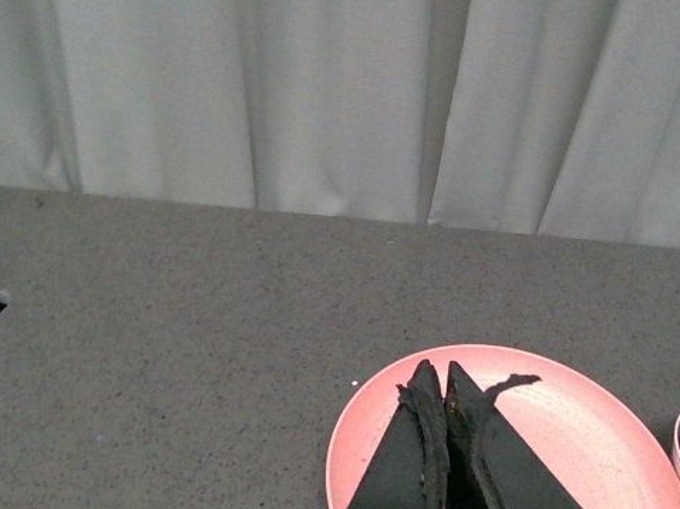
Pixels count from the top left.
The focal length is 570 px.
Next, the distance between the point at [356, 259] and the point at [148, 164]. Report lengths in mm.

261 mm.

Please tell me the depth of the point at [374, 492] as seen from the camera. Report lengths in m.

0.067 m.

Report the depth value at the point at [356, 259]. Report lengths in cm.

58.9 cm.

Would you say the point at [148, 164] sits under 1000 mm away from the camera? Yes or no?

Yes.

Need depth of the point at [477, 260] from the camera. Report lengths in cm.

59.3 cm.

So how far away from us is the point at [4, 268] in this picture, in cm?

56.9 cm.

